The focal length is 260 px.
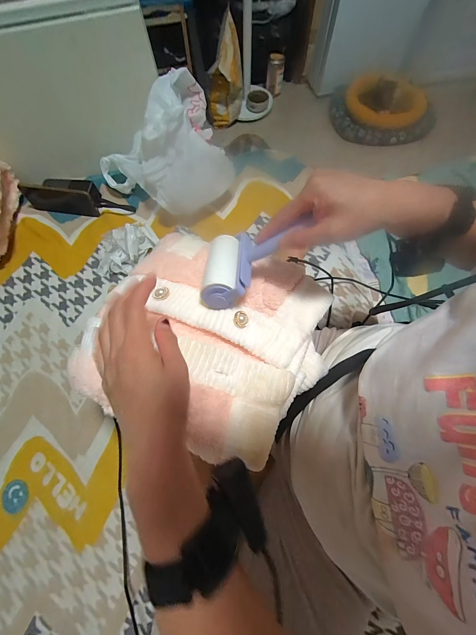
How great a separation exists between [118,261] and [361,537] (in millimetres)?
627

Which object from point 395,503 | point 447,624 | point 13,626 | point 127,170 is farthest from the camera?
point 127,170

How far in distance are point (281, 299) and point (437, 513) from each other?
245 mm

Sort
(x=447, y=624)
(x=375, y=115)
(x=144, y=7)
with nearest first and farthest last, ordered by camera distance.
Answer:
(x=447, y=624)
(x=144, y=7)
(x=375, y=115)

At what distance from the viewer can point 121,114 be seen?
615 mm

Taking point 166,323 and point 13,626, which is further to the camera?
point 13,626

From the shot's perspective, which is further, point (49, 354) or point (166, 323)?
point (49, 354)

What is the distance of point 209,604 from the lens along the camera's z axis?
170 mm

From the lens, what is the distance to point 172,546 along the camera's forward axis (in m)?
0.176

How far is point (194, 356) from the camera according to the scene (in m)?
0.302

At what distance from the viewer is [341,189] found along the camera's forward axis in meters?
0.252

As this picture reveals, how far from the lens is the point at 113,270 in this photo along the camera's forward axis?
0.595 metres

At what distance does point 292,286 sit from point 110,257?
44.7 cm

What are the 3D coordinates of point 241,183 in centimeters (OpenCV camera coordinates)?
(1.0, -36.0, 69.2)

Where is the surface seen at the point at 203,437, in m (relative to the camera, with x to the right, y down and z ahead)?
(-0.036, 0.127, 0.275)

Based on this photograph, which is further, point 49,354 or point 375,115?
point 375,115

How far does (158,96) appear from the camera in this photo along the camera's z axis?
0.537 m

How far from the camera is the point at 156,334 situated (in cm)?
24.8

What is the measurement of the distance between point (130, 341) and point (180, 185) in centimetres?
48.8

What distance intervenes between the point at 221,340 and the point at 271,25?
1808 mm

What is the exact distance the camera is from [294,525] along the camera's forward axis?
0.398 m

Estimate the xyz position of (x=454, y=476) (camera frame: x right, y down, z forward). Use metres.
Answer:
(0.166, 0.122, 0.197)

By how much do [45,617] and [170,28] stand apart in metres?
1.947
